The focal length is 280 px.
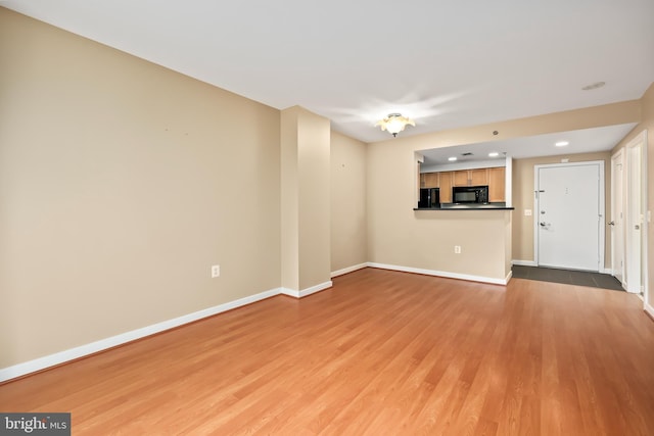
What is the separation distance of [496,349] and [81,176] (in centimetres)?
359

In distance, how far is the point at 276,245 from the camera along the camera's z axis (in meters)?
3.72

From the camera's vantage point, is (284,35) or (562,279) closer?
(284,35)

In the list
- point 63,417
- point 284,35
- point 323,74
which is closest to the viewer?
point 63,417

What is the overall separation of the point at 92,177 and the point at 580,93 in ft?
16.0

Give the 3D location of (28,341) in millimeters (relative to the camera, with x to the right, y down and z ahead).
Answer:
(-2071, 857, 1927)

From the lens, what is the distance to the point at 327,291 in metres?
3.93

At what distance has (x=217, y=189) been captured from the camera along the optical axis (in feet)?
9.98

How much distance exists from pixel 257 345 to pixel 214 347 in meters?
0.35

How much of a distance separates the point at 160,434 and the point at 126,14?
103 inches

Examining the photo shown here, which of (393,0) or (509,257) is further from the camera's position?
(509,257)

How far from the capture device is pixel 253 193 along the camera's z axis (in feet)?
11.3

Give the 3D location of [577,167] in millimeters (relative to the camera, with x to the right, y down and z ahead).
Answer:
(4645, -927, 5148)

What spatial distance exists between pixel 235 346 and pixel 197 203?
145 centimetres

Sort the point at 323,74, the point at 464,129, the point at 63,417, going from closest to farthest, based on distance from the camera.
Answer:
the point at 63,417, the point at 323,74, the point at 464,129

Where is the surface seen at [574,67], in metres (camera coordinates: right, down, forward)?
(2.29, -1.39, 2.57)

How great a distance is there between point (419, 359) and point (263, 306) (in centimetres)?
188

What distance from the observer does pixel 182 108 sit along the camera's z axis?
2.75 metres

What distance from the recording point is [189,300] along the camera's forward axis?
9.28 feet

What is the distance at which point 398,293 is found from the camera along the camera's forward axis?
3822 millimetres

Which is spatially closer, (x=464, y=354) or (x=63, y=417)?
(x=63, y=417)

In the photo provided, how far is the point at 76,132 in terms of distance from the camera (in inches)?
83.4

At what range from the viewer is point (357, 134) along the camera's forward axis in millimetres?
4848
